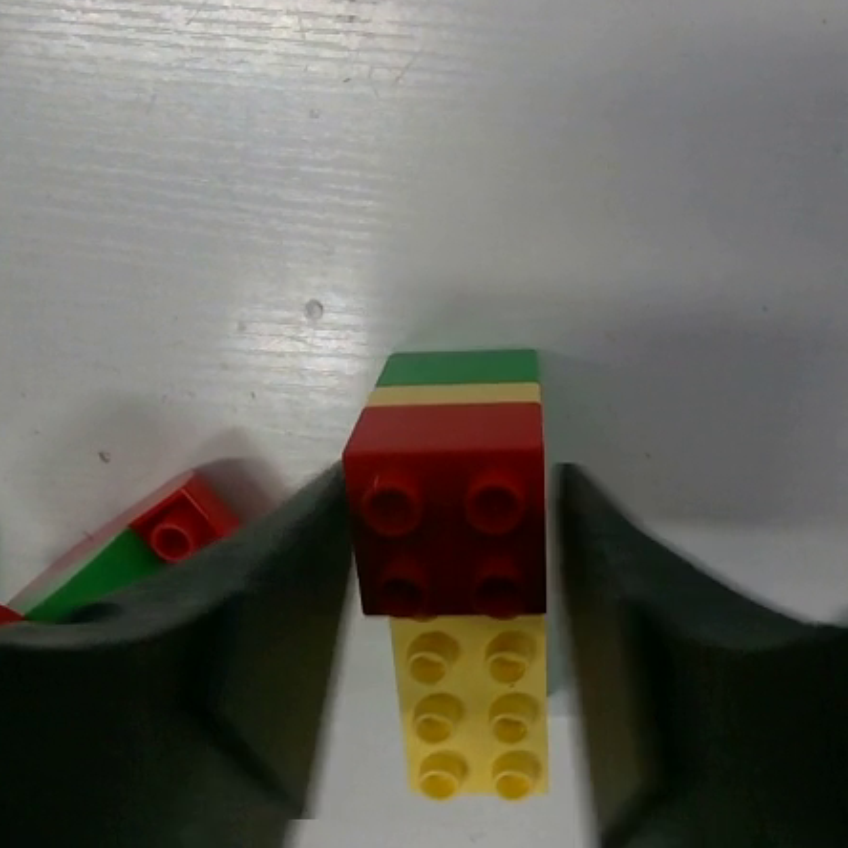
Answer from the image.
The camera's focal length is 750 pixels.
Input: Express, in the camera's frame, the shift needed to bring the red lego at (444,478) to the location of the small green brick at (457,367): left/right, up/down, forward/back. No need to be exact.
Output: 1 mm to the right; 18 mm up; 29 mm forward.
Input: To get the yellow brick at (470,673) onto the small green brick at (457,367), is the required image direction down or up?
Output: Up.
